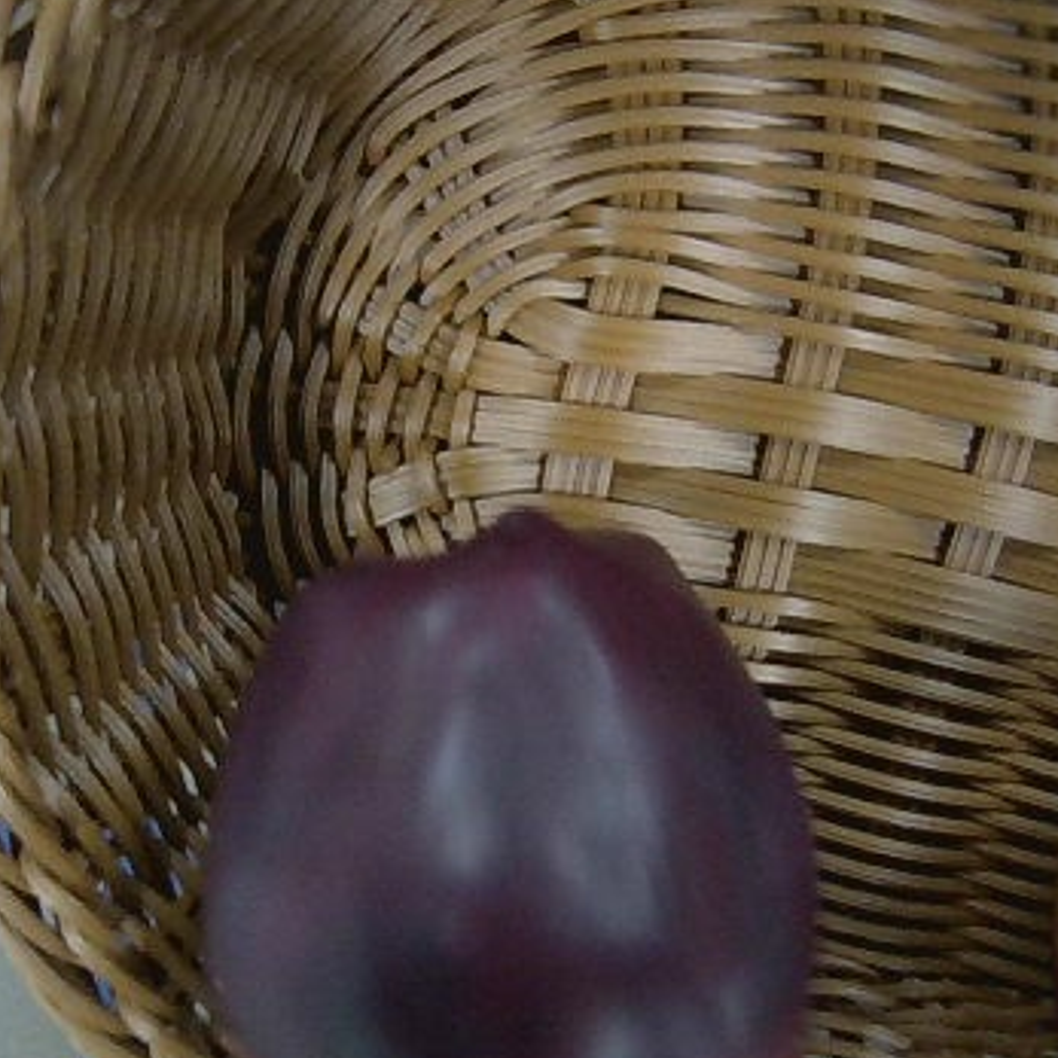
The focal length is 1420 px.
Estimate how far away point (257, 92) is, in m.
0.204
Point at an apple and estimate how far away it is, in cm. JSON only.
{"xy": [507, 888], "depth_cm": 17.0}
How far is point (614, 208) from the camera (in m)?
0.223
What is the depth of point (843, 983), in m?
0.248
